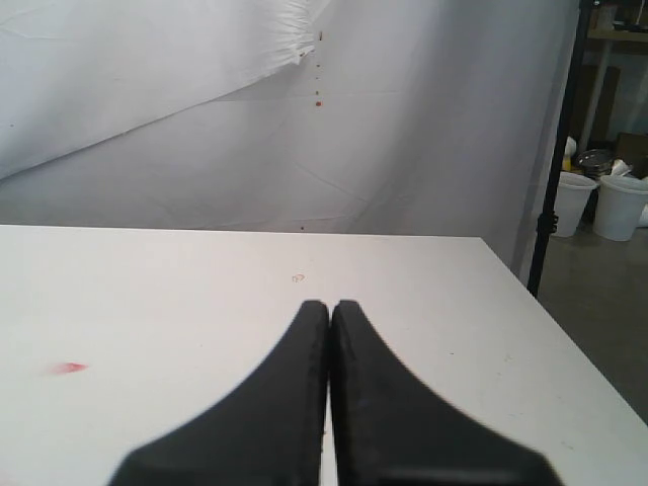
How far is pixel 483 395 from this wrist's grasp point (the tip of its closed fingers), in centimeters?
36.3

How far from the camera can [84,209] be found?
95.3 centimetres

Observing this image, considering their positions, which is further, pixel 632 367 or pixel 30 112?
pixel 632 367

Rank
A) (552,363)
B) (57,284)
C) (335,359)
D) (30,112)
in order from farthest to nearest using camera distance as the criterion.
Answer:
(30,112) > (57,284) > (552,363) > (335,359)

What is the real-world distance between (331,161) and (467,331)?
52.5 centimetres

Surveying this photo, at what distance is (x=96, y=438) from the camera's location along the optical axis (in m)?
0.361

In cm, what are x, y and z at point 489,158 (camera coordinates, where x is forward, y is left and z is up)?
(100.0, -33.2, 12.7)

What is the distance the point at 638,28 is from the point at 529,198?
3102 millimetres

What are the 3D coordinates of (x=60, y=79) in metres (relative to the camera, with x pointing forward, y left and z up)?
(0.858, 0.448, 0.243)

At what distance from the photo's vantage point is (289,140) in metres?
0.950

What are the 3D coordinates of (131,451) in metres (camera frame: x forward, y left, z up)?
(0.352, 0.134, -0.160)

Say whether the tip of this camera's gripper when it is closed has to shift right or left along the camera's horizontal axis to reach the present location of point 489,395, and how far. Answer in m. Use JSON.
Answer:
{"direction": "right", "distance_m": 0.142}

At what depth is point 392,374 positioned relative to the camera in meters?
0.082

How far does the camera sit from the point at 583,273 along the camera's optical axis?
2341 millimetres

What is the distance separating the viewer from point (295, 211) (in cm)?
100.4

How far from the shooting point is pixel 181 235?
684 millimetres

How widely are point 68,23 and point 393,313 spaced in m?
0.714

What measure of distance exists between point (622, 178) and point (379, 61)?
8.464 ft

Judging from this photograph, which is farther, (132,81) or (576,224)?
(576,224)

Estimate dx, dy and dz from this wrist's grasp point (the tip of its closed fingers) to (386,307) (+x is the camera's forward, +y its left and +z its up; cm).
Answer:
(43.4, -6.8, -6.1)

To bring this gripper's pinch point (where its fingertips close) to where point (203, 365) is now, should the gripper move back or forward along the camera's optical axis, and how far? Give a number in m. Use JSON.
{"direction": "forward", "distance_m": 0.324}

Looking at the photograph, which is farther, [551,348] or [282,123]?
[282,123]

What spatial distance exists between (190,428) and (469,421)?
3.7 cm

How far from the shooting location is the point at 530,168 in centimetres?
101.5

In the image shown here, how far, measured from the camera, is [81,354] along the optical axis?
0.445m

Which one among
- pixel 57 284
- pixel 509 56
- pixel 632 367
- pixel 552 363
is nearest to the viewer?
pixel 552 363
